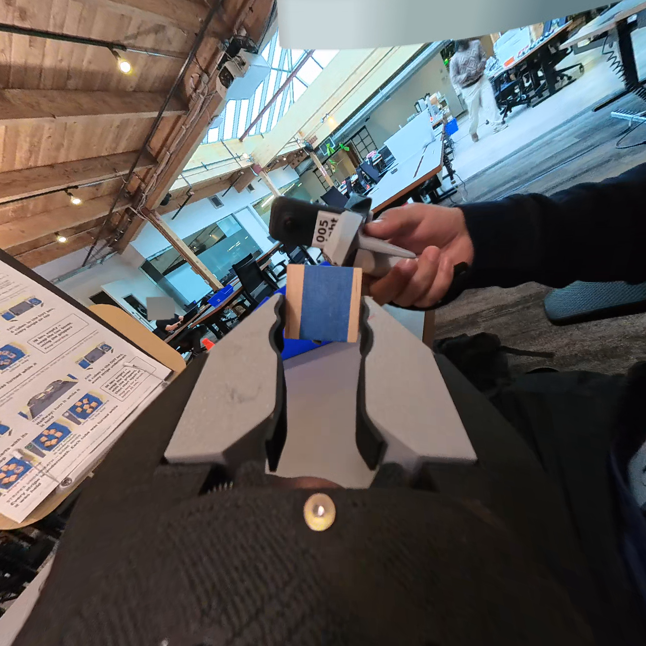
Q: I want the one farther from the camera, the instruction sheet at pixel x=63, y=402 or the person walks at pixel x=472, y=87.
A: the person walks
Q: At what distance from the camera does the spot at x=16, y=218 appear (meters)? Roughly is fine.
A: 4.1m
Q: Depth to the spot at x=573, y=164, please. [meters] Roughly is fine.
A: 2.2m
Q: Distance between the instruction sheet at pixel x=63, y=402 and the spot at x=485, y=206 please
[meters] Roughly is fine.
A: 0.7m
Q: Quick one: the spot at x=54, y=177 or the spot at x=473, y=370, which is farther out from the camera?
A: the spot at x=54, y=177
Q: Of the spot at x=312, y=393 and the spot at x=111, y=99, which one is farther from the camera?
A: the spot at x=111, y=99
